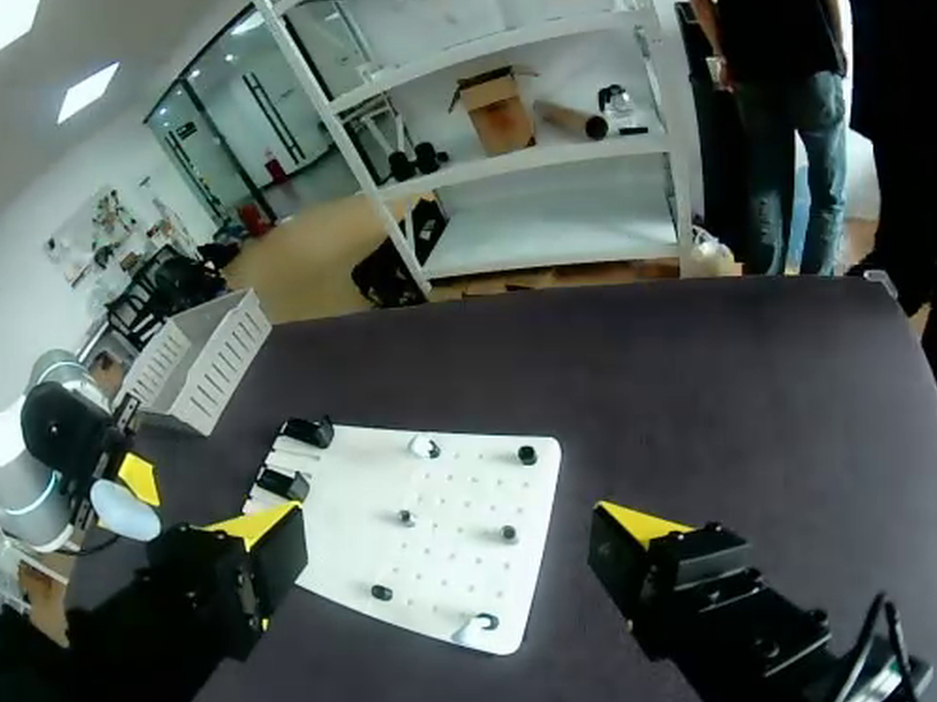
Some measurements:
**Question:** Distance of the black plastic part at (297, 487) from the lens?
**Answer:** 12.2 inches.

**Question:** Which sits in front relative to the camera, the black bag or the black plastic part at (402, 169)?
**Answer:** The black plastic part.

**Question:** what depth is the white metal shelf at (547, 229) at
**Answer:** 61.7 inches.

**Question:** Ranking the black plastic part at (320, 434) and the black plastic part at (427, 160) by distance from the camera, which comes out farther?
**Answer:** The black plastic part at (427, 160).

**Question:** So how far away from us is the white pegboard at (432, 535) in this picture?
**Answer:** 10.6 inches.

